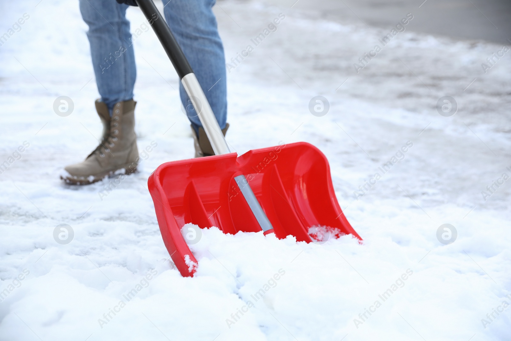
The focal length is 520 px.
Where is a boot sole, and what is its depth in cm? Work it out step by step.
Position in the image: (97, 176)
Endpoints: (64, 181), (136, 168)
Size in the image = sqrt((136 - 64)^2 + (181 - 168)^2) = 73 px
Real size ≈ 22.1 cm
Distance = focal length * real size / size in the image = 520 * 22.1 / 73 = 157.4 cm
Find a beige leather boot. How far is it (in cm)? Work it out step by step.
Position in the image: (109, 147)
Endpoints: (86, 184), (136, 102)
Size in the image = sqrt((136 - 86)^2 + (184 - 102)^2) = 96 px
Real size ≈ 29.5 cm
Distance = focal length * real size / size in the image = 520 * 29.5 / 96 = 159.8 cm
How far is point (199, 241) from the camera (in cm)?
111.8
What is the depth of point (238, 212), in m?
1.231
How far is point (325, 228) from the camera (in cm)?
125.2
